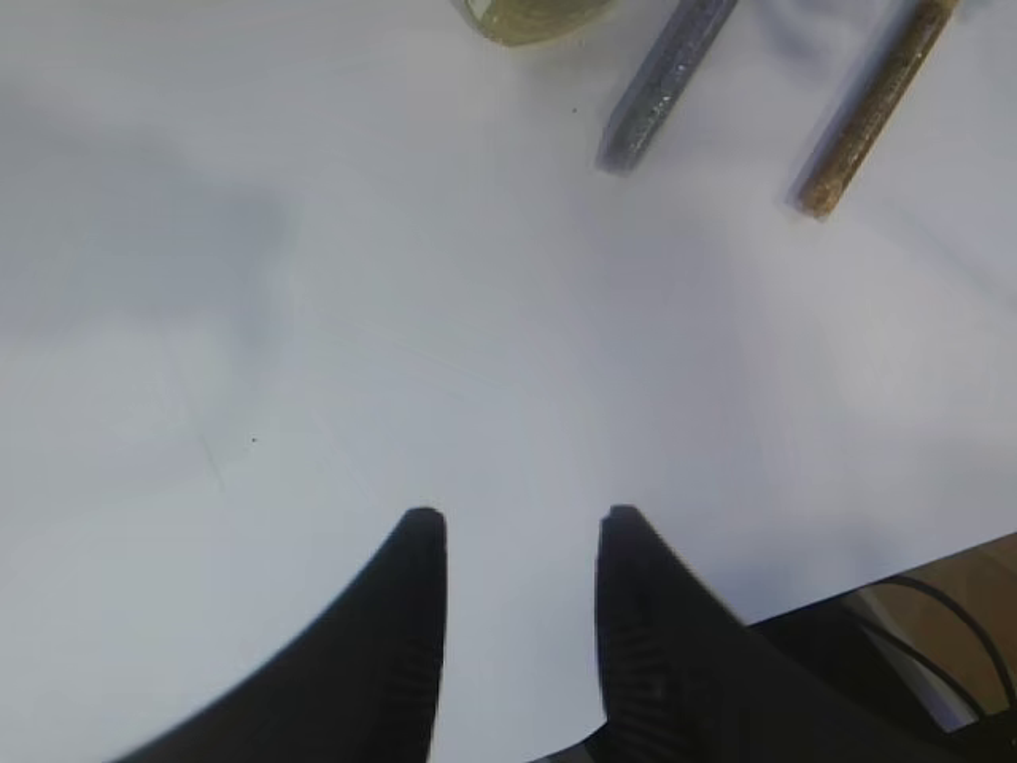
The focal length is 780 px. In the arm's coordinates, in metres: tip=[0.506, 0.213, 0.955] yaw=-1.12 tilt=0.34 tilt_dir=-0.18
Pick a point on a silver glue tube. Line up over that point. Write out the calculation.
Silver glue tube: pixel (690, 32)
Going straight down, the gripper lands at: (420, 390)
Gap right in the image ~ 0.105 m
Gap up in the image ~ 0.138 m
Image right, in the arm's axes = (cos(yaw), sin(yaw)) = (cos(-1.12), sin(-1.12)) = (0.436, -0.900)
Image up, in the arm's axes = (-sin(yaw), cos(yaw)) = (0.900, 0.436)
Move = gap right * image right + gap up * image up = 0.105 * (0.436, -0.900) + 0.138 * (0.900, 0.436) = (0.170, -0.034) m
New position = tip + move = (0.506, 0.213) + (0.170, -0.034) = (0.676, 0.179) m
Length of the move = sqrt(0.170**2 + (-0.034)**2) = 0.173 m
Already lined up (within 0.02 m)? 0.173 >= 0.02, so no
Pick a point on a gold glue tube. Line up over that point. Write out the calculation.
Gold glue tube: pixel (852, 143)
Going straight down, the gripper lands at: (420, 390)
Gap right in the image ~ 0.178 m
Gap up in the image ~ 0.099 m
Image right, in the arm's axes = (cos(yaw), sin(yaw)) = (cos(-1.12), sin(-1.12)) = (0.436, -0.900)
Image up, in the arm's axes = (-sin(yaw), cos(yaw)) = (0.900, 0.436)
Move = gap right * image right + gap up * image up = 0.178 * (0.436, -0.900) + 0.099 * (0.900, 0.436) = (0.167, -0.117) m
New position = tip + move = (0.506, 0.213) + (0.167, -0.117) = (0.673, 0.096) m
Length of the move = sqrt(0.167**2 + (-0.117)**2) = 0.204 m
Already lined up (within 0.02 m)? 0.204 >= 0.02, so no
